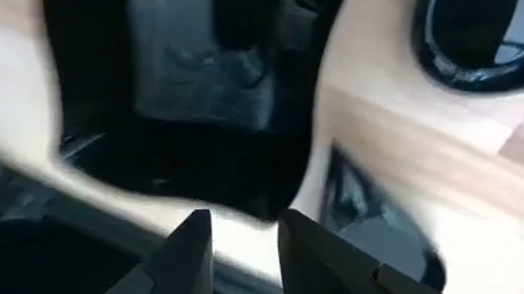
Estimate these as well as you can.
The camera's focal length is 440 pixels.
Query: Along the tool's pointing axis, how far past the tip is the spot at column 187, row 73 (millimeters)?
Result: Something like 71 mm.
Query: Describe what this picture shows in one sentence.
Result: A blurry view past dark gripper fingers shows several shiny black objects, including a large one with a greyish patch, on a pale tan surface.
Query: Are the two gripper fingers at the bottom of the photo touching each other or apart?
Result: Apart, with a gap between
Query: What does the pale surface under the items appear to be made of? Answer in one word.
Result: Wood
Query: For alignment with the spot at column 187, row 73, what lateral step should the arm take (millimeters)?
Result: Should be 20 mm left.
